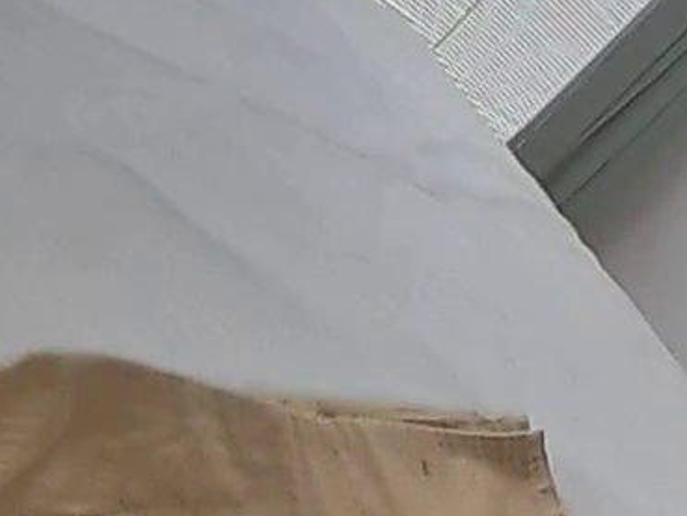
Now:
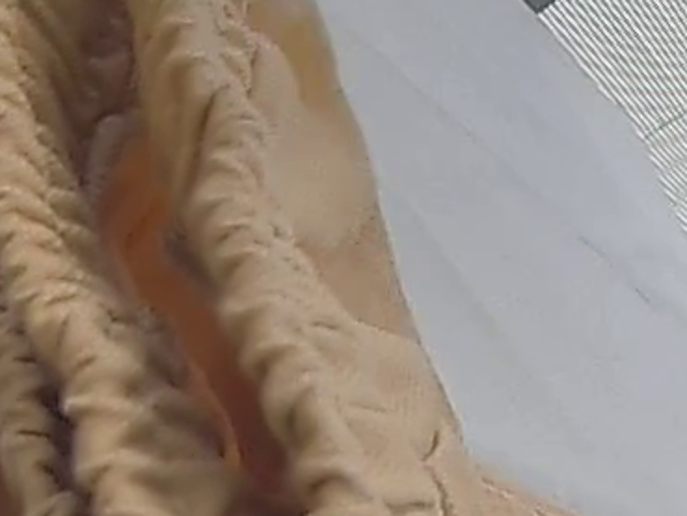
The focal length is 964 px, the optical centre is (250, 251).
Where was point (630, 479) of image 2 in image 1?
[419, 370]
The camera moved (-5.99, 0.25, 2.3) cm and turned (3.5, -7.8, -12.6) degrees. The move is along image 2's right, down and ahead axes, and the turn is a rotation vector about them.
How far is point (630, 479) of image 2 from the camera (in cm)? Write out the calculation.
In image 1: (419, 370)
Lens distortion: too large to triangulate
Estimated depth ≈ 50.3 cm
